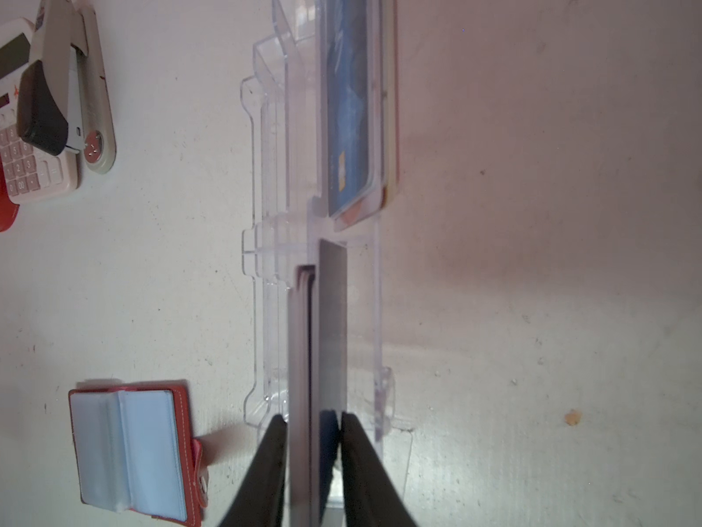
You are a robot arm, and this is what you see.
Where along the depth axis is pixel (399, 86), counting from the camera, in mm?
approx. 180 mm
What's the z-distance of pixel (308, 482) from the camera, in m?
approx. 0.070 m
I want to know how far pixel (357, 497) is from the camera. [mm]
approx. 68 mm
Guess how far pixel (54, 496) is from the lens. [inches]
approx. 10.9 in
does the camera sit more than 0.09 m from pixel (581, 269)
yes
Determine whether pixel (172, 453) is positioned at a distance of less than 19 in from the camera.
yes
